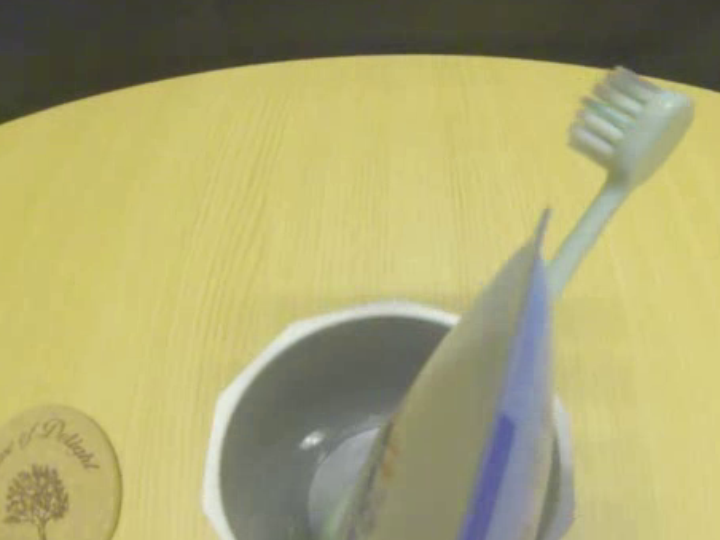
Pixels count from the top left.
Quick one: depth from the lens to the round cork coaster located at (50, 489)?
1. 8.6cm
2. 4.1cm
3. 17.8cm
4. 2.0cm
3.
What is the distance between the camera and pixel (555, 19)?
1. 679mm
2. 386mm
2.
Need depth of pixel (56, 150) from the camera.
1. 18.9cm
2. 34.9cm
2.
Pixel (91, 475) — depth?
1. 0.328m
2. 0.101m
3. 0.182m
3.
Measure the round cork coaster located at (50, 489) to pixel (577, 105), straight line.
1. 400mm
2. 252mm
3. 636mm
1.
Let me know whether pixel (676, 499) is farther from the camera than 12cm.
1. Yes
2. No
1.
